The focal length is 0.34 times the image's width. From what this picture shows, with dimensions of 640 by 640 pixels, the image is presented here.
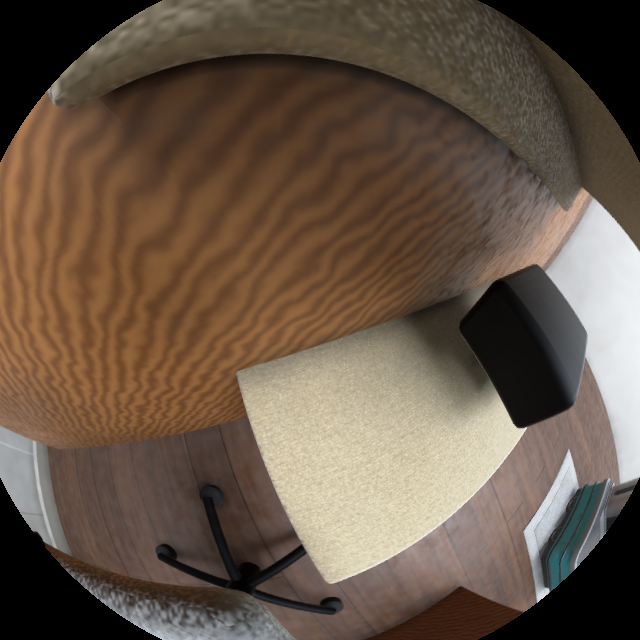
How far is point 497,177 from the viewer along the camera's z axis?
0.391ft

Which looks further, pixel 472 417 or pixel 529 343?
pixel 472 417

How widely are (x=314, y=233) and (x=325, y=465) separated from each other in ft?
0.614

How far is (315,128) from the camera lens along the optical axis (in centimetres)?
6.7

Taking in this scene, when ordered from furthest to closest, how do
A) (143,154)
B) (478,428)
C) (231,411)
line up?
(231,411), (478,428), (143,154)

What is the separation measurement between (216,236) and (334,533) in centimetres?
24.1

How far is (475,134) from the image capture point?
0.080 meters

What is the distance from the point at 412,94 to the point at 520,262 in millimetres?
562

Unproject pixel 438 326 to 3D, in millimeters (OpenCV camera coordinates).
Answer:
(164, 9, 267)

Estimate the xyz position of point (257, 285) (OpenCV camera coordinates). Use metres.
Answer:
(-0.039, -0.022, 0.130)

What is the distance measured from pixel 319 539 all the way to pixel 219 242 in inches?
9.42

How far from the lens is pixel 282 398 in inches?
7.80

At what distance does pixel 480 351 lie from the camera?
0.551ft

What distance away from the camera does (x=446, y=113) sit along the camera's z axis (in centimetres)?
6.7

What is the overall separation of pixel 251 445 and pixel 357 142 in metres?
0.692

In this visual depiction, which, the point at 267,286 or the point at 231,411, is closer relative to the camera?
the point at 267,286

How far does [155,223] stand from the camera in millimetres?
70

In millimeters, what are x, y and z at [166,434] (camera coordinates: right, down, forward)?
(-302, 225, 305)

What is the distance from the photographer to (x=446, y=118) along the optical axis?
0.070 m

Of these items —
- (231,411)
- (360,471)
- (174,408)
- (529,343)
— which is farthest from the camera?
(231,411)

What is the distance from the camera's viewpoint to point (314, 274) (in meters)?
0.144

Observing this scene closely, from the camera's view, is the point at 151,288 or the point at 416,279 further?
the point at 416,279

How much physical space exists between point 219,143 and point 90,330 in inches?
5.55
